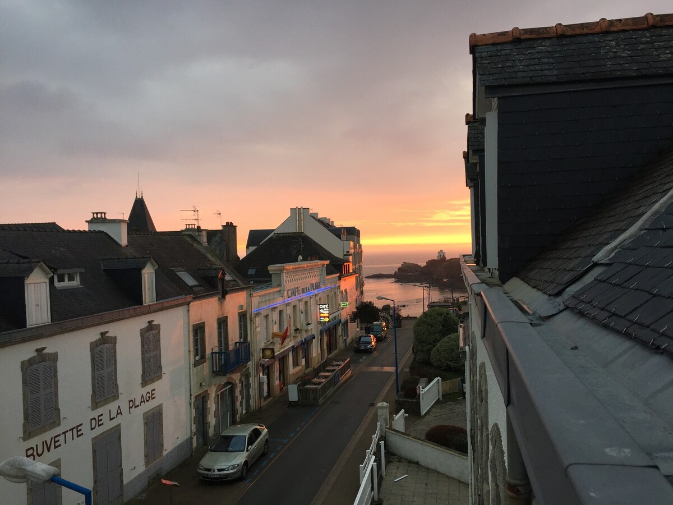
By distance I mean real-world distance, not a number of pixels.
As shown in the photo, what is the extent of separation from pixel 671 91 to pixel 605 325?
195 inches

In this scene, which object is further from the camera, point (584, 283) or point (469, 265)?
point (469, 265)

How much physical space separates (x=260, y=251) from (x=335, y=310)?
8.68 metres

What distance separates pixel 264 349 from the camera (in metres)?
29.2

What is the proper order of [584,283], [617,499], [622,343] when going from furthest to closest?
[584,283] > [622,343] > [617,499]

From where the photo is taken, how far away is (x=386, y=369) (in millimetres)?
39156

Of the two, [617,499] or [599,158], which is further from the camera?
[599,158]

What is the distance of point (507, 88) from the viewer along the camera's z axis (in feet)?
21.6

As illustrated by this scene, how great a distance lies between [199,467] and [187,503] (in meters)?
1.59

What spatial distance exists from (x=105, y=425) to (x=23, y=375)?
4.00m

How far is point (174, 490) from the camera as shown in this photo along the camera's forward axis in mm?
18609

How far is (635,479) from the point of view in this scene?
127cm

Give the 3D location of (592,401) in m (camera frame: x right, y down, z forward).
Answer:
(0.88, 0.51, 1.71)

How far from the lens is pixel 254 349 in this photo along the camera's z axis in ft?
93.0

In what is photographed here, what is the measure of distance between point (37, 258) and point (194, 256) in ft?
38.0

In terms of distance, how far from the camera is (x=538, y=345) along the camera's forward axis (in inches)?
96.4

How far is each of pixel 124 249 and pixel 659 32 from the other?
20.8 m

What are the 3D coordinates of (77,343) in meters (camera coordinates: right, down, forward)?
(-8.01, 2.82, 15.41)

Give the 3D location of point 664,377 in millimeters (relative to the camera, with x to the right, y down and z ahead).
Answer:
(1306, 497, 1983)

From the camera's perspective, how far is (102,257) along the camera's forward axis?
65.2 feet

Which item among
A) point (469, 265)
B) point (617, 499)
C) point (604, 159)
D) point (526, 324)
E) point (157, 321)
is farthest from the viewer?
point (157, 321)

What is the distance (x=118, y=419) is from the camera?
1716 centimetres

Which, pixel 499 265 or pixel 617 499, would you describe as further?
pixel 499 265
